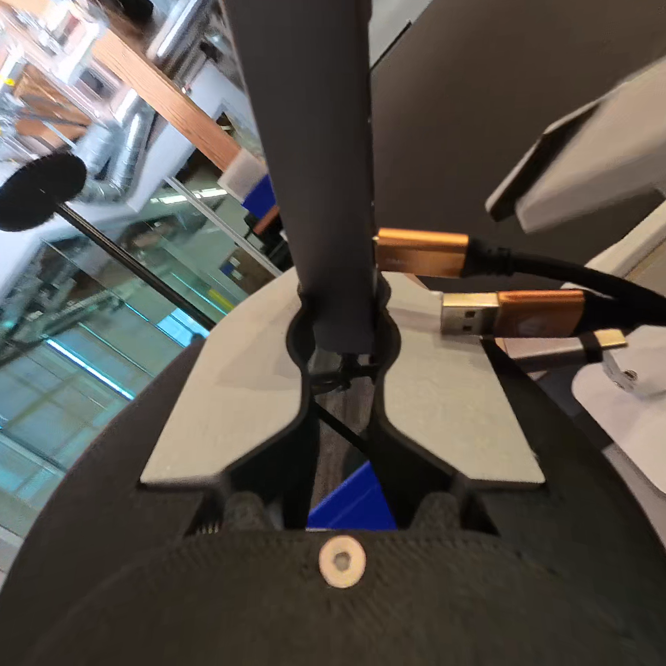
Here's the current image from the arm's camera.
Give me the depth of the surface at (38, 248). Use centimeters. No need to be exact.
287 cm
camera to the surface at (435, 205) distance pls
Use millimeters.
296 mm
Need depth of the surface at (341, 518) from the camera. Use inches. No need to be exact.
17 in
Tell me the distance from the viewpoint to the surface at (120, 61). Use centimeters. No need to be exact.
220 cm
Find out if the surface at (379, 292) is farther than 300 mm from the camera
no
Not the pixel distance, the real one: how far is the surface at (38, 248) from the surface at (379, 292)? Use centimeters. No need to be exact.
362 cm
